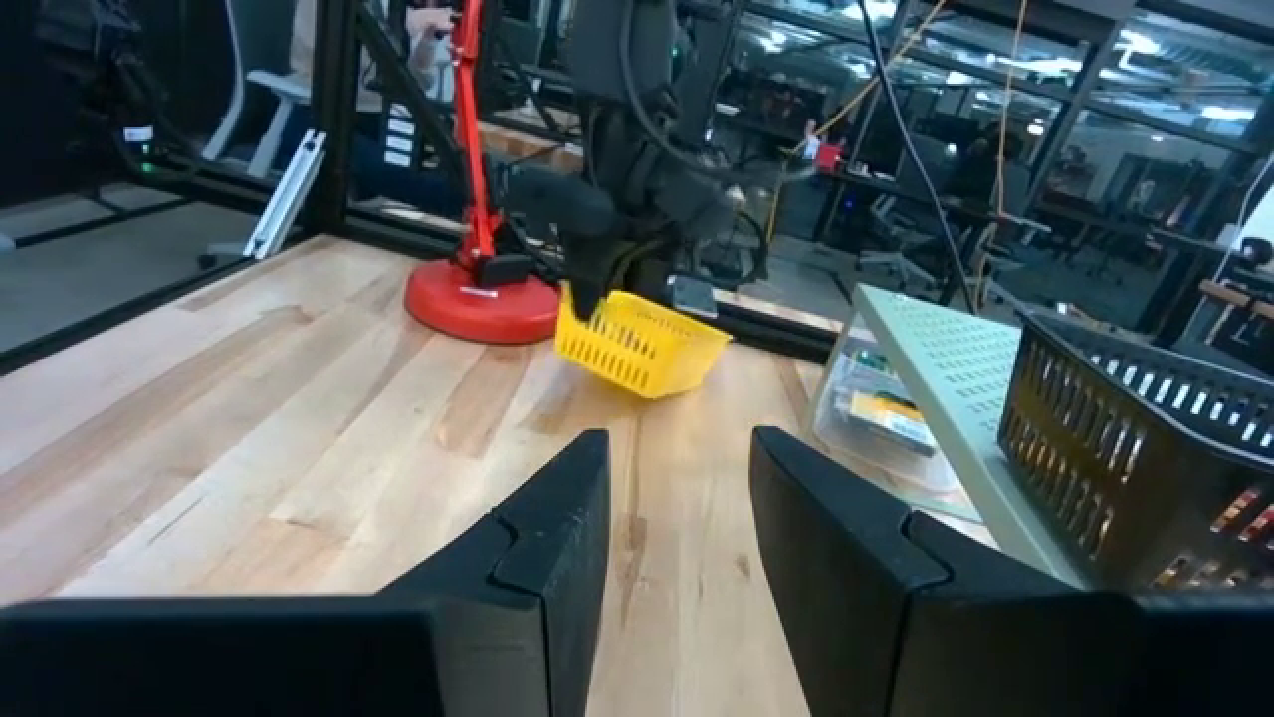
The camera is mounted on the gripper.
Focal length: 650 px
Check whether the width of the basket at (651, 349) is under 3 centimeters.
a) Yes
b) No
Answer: b
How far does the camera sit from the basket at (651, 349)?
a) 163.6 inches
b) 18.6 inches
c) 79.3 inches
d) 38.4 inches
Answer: b
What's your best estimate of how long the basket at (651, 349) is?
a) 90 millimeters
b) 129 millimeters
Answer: b
